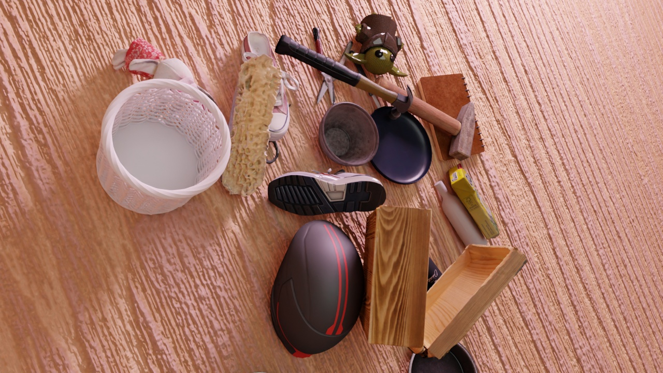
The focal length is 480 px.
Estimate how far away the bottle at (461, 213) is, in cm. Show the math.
Endpoints: (435, 183), (477, 244)
Actual size ≈ 18.6 cm
Size in the image = √((477 − 435)² + (244 − 183)²) = 74 px
Depth = focal length × actual size / size in the image = 480 × 18.6 / 74 = 120.6 cm
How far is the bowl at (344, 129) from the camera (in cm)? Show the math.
Endpoints: (347, 101), (347, 166)
Actual size ≈ 14.3 cm
Size in the image = 166 − 101 = 65 px
Depth = focal length × actual size / size in the image = 480 × 14.3 / 65 = 105.6 cm
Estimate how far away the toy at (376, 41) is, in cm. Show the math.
Endpoints: (376, 14), (376, 75)
Actual size ≈ 14.7 cm
Size in the image = 75 − 14 = 61 px
Depth = focal length × actual size / size in the image = 480 × 14.7 / 61 = 115.7 cm
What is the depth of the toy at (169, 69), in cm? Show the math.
Endpoints: (111, 64), (212, 98)
Actual size ≈ 19.3 cm
Size in the image = √((212 − 111)² + (98 − 64)²) = 107 px
Depth = focal length × actual size / size in the image = 480 × 19.3 / 107 = 86.6 cm
